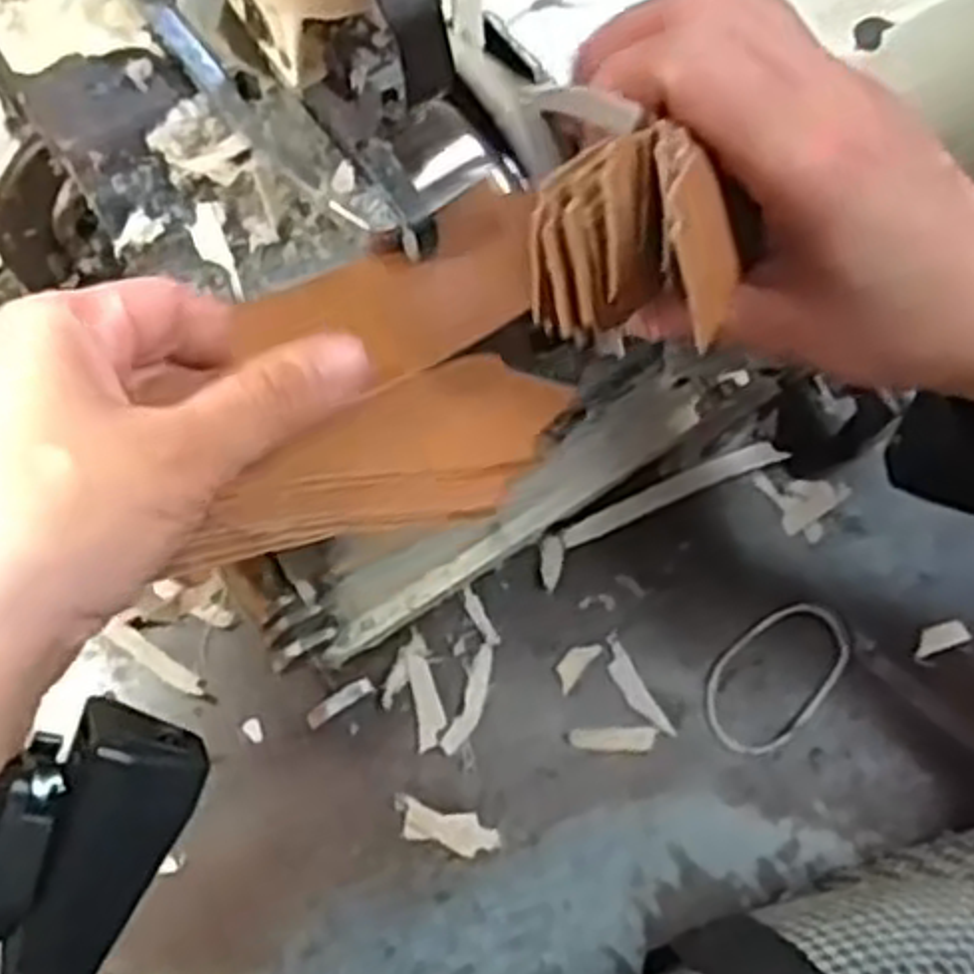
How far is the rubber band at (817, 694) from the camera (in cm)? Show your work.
Edges: (836, 611), (716, 740)
True size ≈ 6.3 cm
Size in the image = √((836 - 716)² + (740 - 611)²) = 176 px
Focal length ≈ 1240 px
Depth = focal length · true size / size in the image = 1240 · 6.3 / 176 = 44.4 cm
